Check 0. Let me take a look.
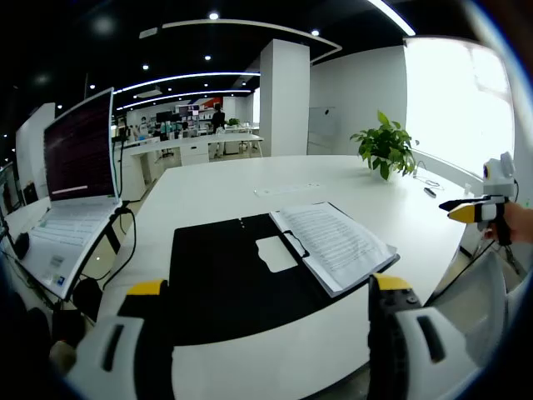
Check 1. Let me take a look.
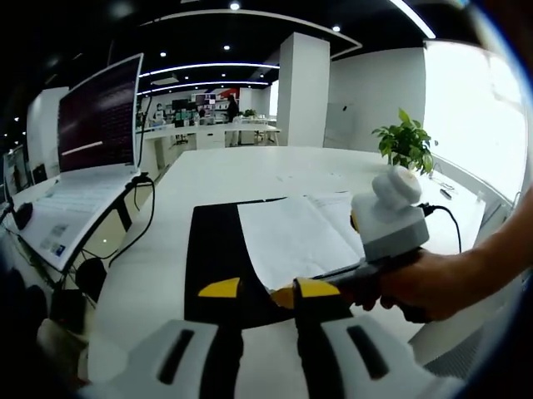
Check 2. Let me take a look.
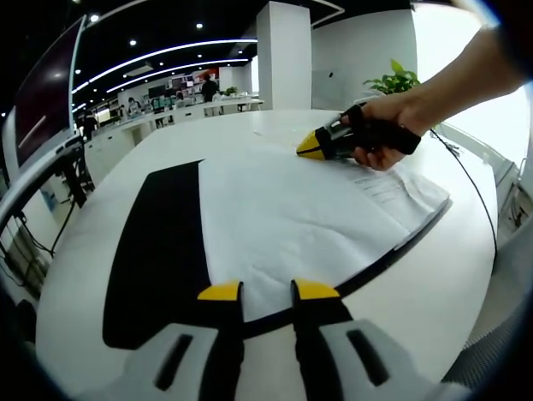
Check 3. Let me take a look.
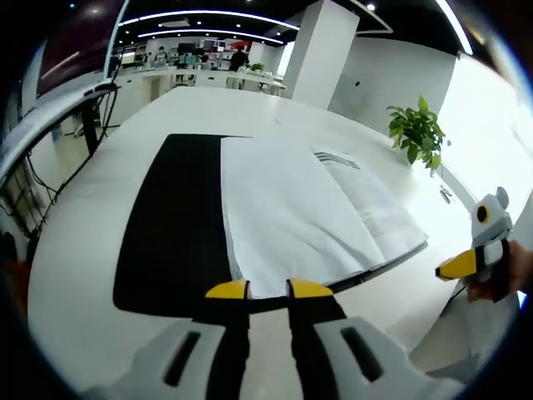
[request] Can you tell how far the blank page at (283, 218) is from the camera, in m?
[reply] 0.20 m
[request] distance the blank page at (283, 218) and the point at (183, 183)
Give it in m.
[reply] 0.14 m
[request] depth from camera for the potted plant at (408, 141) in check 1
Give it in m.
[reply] 0.67 m
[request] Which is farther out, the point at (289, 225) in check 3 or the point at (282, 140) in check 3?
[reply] the point at (282, 140) in check 3
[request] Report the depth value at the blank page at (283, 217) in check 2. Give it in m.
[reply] 0.18 m
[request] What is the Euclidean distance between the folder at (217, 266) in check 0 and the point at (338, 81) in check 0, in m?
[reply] 3.77 m
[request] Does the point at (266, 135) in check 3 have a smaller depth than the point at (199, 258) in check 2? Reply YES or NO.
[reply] NO
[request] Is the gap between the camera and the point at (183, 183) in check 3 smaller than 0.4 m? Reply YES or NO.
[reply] YES
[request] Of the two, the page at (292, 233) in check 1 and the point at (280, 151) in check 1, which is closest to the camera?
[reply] the page at (292, 233) in check 1
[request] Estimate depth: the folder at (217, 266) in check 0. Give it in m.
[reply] 0.32 m
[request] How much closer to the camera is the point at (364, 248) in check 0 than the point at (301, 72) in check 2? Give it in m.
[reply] 2.04 m
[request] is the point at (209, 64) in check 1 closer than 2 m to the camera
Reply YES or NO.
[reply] NO
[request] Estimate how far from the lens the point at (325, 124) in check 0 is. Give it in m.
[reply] 3.18 m
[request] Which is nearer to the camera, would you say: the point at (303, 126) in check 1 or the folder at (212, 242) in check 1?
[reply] the folder at (212, 242) in check 1
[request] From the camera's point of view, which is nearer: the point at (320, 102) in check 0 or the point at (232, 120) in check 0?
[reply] the point at (320, 102) in check 0
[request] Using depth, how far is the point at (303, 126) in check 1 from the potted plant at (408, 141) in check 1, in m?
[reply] 2.37 m
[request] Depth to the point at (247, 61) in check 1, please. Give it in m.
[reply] 3.89 m
